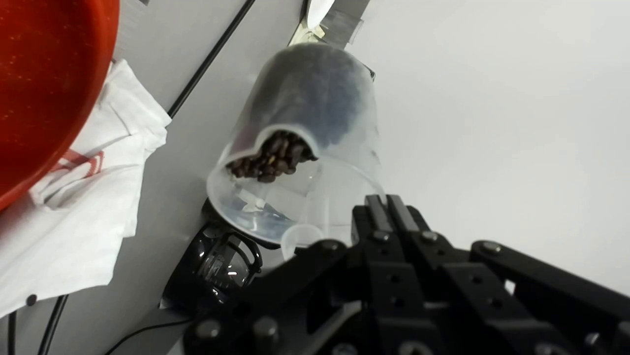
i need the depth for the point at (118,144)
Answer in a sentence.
The camera is separated from the point at (118,144) by 0.379 metres.
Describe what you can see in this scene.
A clear plastic container holding dark brown beans is in front of a black gripper. A red, rounded object and a white cloth with red markings are on the left, on a grey surface. A black appliance with a glass pot and some black cords are also in view, next to a plain white area.
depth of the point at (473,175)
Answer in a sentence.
In camera coordinates, the point at (473,175) has a depth of 1.137 metres.
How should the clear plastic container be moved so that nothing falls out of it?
Keep its opening tilted upward.
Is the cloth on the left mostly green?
No, it's mostly white.
